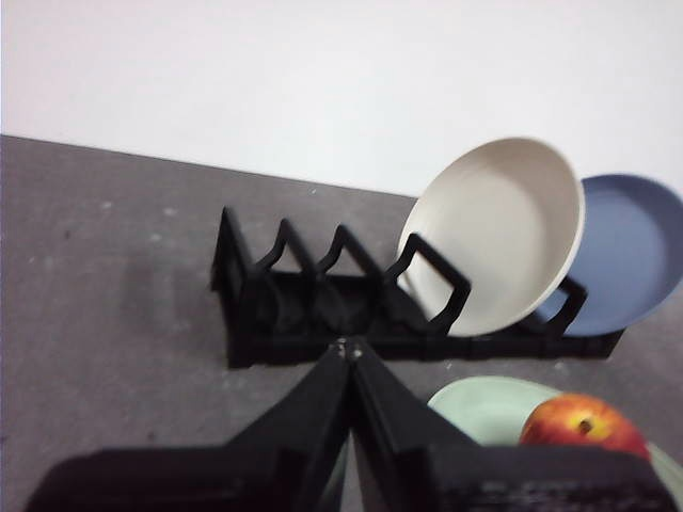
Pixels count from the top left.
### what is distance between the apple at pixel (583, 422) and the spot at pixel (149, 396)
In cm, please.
Somewhere around 27 cm.

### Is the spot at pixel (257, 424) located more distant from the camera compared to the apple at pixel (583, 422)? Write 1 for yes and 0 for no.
0

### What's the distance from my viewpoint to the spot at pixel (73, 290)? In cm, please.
I'd say 39 cm.

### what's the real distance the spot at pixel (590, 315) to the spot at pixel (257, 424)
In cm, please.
Looks like 48 cm.

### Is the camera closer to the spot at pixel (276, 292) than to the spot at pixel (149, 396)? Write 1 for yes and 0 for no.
0

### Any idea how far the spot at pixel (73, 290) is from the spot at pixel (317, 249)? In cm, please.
Roughly 27 cm.

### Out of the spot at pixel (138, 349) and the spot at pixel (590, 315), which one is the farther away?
The spot at pixel (590, 315) sits farther back.

